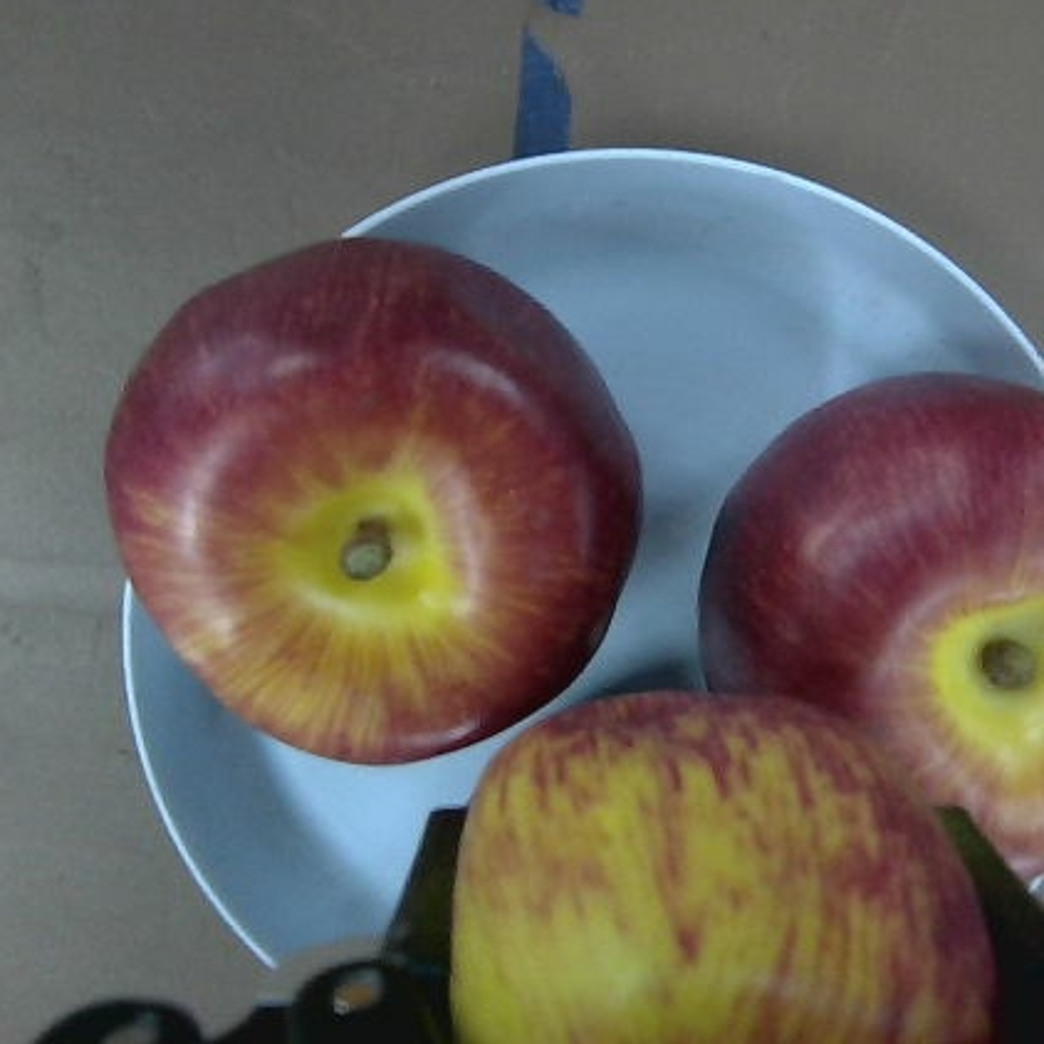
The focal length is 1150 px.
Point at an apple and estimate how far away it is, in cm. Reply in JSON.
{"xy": [374, 473], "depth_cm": 15.1}
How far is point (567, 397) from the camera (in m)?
0.16
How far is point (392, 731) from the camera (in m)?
0.16
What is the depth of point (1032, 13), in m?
0.21
